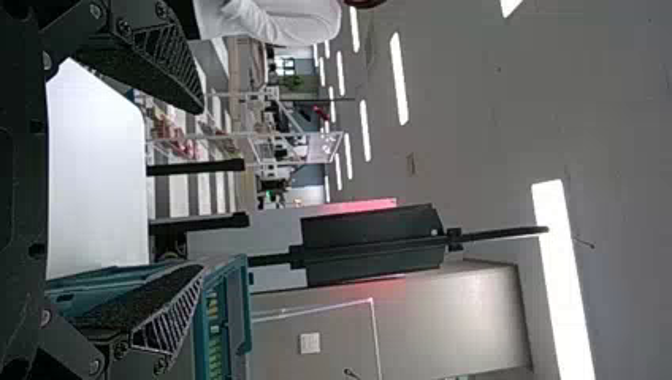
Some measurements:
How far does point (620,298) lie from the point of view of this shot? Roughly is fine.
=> 1.7 m
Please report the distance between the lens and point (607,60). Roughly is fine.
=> 1.7 m
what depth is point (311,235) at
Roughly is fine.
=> 1.7 m
